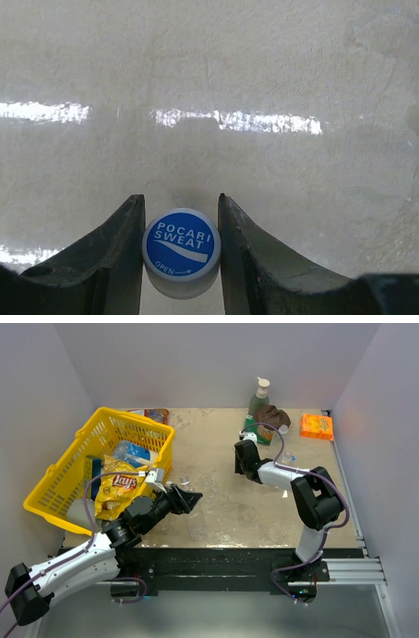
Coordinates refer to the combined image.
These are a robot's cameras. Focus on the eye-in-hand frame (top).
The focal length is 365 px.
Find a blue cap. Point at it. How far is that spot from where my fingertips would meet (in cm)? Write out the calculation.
Where the fingertips would meet: at (182, 204), depth ≈ 14.9 cm
Blue cap: at (180, 245), depth ≈ 12.9 cm
Ahead = object depth - fingertip depth = 12.9 - 14.9 = -2.0 cm
Right of the fingertips ≈ 0.0 cm
Down from the fingertips ≈ 1.2 cm
Total distance = sqrt(ahead^2 + right^2 + down^2) = sqrt((-2.0)^2 + 0.0^2 + 1.2^2) = 2.3 cm
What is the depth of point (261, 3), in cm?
17.8
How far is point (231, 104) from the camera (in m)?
0.18
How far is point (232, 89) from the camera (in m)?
0.18
